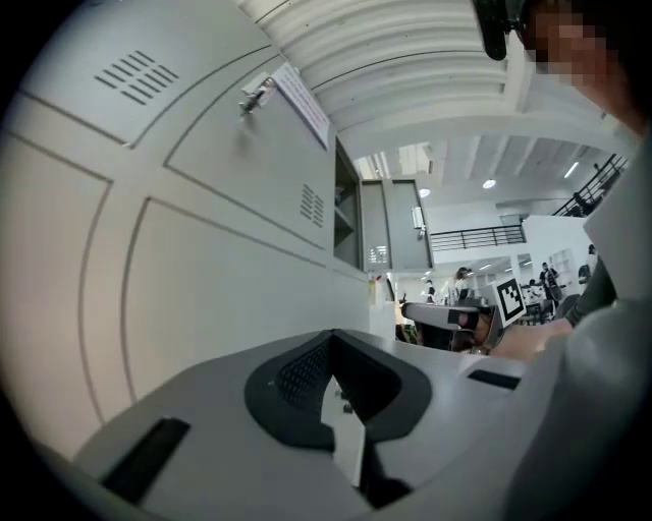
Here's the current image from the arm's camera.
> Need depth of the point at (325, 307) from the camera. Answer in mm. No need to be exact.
Close to 274 millimetres.
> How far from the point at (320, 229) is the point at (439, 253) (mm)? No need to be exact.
Just about 6474 millimetres.
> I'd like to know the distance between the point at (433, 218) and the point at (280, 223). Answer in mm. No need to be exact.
6777 millimetres
